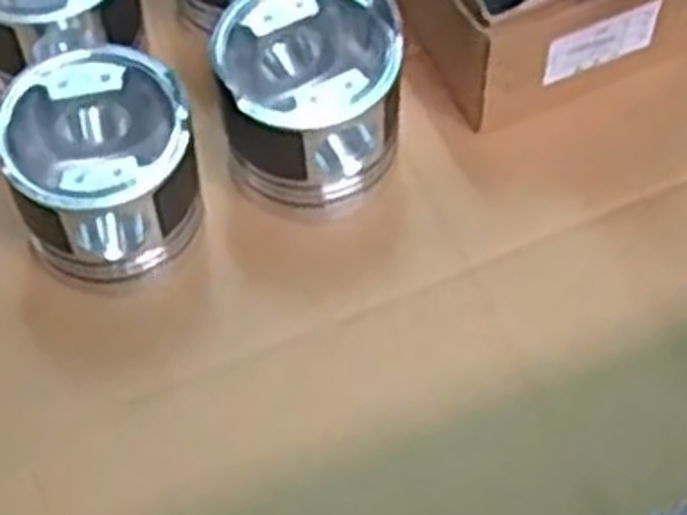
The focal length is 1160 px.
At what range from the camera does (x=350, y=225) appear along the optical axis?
0.667 m

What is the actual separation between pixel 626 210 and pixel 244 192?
220 millimetres

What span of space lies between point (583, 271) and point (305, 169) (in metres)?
0.170

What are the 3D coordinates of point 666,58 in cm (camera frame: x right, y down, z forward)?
(19.5, -12.0, 71.2)

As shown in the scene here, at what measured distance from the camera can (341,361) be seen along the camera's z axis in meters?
0.633

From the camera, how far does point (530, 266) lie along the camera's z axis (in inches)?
25.85

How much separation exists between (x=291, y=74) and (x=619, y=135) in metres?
0.198

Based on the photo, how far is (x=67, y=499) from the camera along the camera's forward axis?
1.971 feet

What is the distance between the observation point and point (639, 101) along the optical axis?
699mm

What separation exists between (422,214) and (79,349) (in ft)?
0.682

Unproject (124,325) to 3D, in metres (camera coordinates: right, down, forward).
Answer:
(-0.122, 0.038, 0.641)

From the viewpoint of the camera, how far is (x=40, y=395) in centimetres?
62.4

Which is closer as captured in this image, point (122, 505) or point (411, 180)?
point (122, 505)

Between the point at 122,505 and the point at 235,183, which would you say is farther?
the point at 235,183

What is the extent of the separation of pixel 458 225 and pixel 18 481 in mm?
281

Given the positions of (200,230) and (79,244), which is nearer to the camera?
(79,244)

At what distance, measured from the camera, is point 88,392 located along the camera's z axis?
2.055ft

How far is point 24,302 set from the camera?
2.102ft

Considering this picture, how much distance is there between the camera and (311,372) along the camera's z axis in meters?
0.631

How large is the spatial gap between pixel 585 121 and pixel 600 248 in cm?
8.2

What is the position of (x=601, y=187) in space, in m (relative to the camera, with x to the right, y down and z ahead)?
(0.149, -0.040, 0.676)
